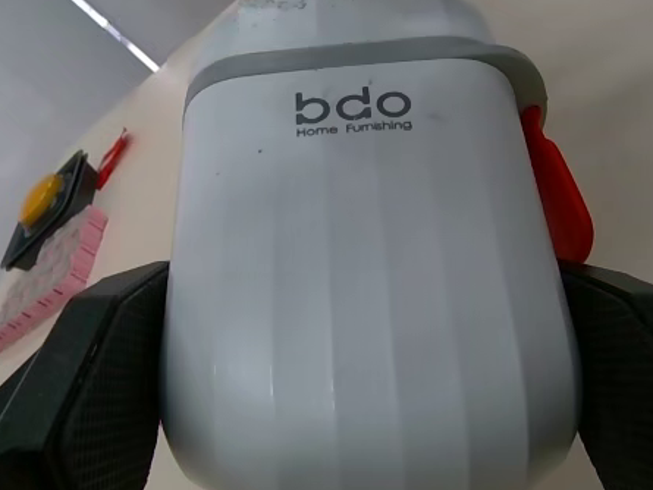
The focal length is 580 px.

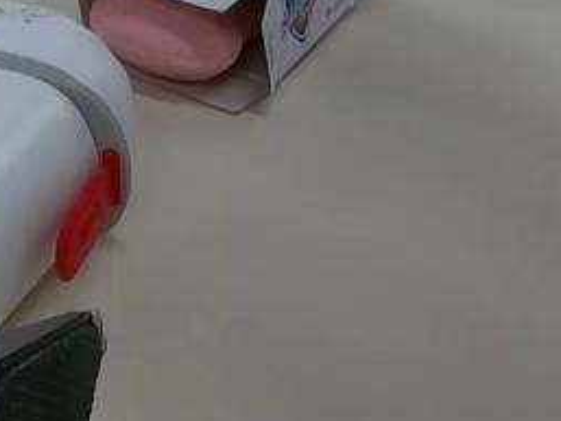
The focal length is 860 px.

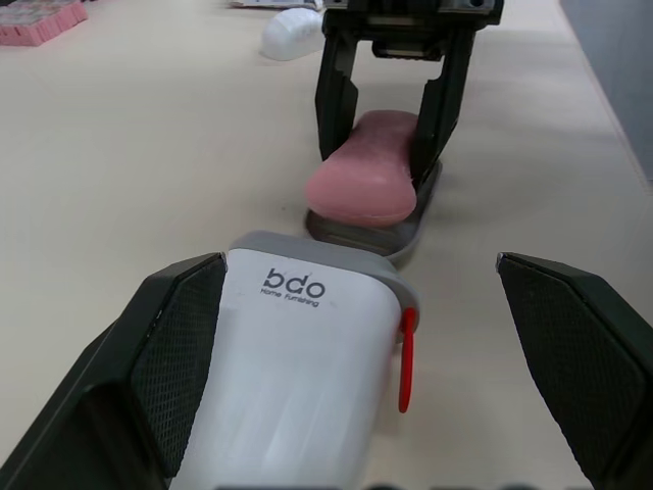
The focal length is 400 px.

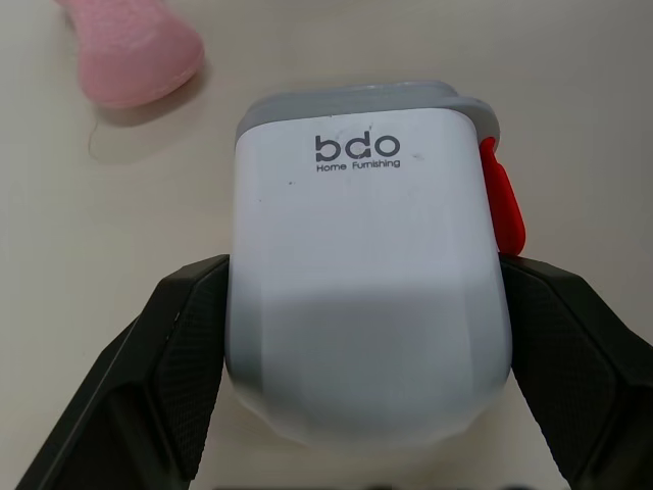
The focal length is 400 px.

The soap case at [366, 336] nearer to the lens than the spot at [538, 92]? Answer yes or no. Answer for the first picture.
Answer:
Yes
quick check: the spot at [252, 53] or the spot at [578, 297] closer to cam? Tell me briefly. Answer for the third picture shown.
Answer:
Going with the spot at [578, 297].
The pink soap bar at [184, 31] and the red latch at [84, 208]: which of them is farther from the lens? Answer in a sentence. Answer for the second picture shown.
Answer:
It's the pink soap bar.
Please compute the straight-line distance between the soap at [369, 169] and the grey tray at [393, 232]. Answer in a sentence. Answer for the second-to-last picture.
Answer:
That's roughly 0.03 meters.
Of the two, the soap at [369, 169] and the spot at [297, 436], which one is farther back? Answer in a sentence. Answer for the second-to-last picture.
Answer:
I think the soap at [369, 169].
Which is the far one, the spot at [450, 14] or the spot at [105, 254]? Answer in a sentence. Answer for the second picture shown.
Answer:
The spot at [450, 14] is more distant.
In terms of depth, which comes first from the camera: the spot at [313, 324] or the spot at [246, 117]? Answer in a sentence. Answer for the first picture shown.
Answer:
The spot at [313, 324] is closer.
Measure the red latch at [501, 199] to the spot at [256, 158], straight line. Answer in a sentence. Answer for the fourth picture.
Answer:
They're about 0.06 meters apart.
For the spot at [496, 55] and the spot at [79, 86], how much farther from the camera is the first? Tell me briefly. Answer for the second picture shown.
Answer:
Close to 0.11 meters.
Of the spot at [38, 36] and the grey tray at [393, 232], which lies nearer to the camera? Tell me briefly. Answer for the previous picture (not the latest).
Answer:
Closer: the grey tray at [393, 232]
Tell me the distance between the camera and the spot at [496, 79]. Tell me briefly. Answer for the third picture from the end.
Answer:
Estimated at 0.29 meters.
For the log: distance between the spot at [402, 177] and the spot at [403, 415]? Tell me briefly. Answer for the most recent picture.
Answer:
0.05 meters or so.
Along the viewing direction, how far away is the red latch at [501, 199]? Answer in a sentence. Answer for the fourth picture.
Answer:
It's about 0.10 meters away.
